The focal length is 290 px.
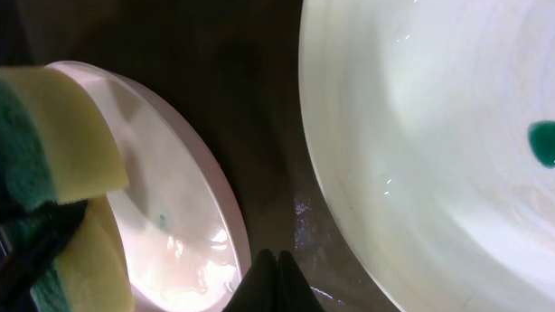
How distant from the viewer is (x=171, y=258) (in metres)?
0.161

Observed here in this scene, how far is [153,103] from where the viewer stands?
0.129 m

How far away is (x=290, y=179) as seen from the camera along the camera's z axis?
0.123 m

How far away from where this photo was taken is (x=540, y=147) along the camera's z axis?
78mm

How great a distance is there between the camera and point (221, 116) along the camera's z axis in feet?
0.426

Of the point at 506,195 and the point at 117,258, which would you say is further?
the point at 117,258

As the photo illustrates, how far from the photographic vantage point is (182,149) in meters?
0.132

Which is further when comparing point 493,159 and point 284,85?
point 284,85

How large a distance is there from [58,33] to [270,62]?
14.7 centimetres

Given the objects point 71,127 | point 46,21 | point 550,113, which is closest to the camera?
point 550,113

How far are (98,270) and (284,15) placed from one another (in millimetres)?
132

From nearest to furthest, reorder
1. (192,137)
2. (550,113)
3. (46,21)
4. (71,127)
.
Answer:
1. (550,113)
2. (71,127)
3. (192,137)
4. (46,21)

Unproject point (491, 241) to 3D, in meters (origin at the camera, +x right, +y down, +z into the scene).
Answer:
(0.065, 0.026, 0.089)

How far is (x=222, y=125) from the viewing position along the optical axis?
0.131 m

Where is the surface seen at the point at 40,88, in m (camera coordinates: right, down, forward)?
(-0.085, -0.024, 0.103)

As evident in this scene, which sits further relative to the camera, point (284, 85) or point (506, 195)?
point (284, 85)

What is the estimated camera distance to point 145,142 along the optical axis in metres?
0.142

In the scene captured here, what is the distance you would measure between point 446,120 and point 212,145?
9.5 centimetres

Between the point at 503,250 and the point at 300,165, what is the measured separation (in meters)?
0.071

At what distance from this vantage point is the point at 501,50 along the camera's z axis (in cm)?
7.6

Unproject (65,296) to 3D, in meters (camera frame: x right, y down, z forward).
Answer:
(-0.090, 0.059, 0.121)

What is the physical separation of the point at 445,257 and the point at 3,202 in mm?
151

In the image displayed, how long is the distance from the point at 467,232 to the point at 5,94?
6.25 inches
